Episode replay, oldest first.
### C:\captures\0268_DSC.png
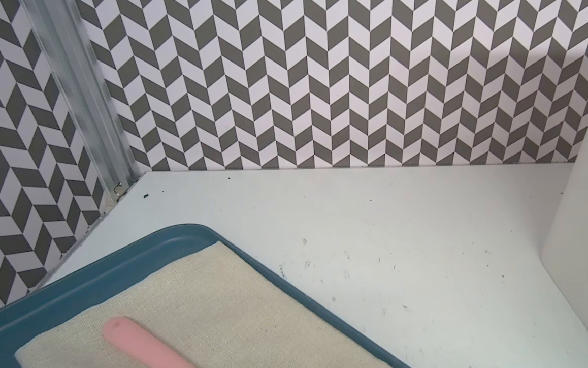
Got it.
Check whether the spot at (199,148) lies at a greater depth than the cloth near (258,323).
Yep.

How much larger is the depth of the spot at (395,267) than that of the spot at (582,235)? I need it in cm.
by 7.1 cm

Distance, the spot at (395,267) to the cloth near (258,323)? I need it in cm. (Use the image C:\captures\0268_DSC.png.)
Just about 12.6 cm.

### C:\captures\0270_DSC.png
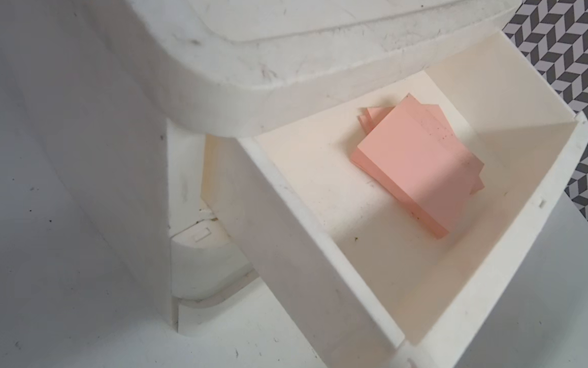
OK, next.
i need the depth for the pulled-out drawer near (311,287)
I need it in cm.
The depth is 12.2 cm.

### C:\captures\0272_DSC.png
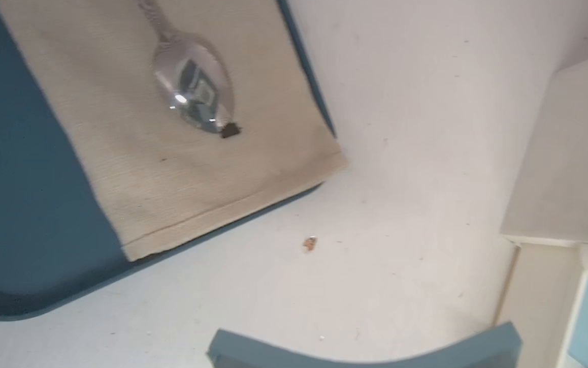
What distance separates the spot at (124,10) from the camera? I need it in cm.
Roughly 22.9 cm from the viewpoint.

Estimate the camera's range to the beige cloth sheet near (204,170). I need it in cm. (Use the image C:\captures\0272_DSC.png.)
Close to 23.5 cm.

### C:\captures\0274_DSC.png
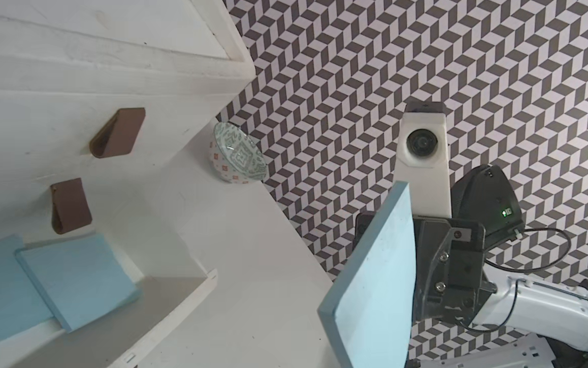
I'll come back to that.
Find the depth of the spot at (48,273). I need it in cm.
Approximately 34.9 cm.

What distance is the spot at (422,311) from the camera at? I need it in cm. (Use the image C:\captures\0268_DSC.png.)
The spot at (422,311) sits about 25.3 cm away.

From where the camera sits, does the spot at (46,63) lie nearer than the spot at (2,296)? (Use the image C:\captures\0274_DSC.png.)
Yep.

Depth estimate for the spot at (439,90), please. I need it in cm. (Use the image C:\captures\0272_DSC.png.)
Its depth is about 28.7 cm.

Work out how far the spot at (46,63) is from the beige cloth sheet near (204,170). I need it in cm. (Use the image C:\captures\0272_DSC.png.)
Somewhere around 9.9 cm.

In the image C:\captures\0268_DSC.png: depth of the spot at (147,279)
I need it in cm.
31.5 cm, roughly.

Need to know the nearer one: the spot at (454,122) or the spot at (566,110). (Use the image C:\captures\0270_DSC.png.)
Should be the spot at (566,110).

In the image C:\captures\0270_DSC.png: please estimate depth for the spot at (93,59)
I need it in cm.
Maybe 13.7 cm.

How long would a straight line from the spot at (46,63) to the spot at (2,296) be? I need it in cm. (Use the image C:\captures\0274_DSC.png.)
It comes to 24.5 cm.

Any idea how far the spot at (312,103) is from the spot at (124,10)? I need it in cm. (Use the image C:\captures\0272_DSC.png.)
I get 12.4 cm.

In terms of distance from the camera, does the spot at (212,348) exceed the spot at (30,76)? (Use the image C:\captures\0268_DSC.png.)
Nope.

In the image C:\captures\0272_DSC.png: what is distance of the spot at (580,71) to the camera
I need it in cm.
28.2 cm, roughly.

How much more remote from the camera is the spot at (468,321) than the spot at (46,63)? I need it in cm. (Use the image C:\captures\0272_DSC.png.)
Depth difference is 5.5 cm.

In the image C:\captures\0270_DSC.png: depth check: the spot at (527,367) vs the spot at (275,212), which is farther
That's the spot at (527,367).

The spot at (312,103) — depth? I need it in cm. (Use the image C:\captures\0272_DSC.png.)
25.4 cm.

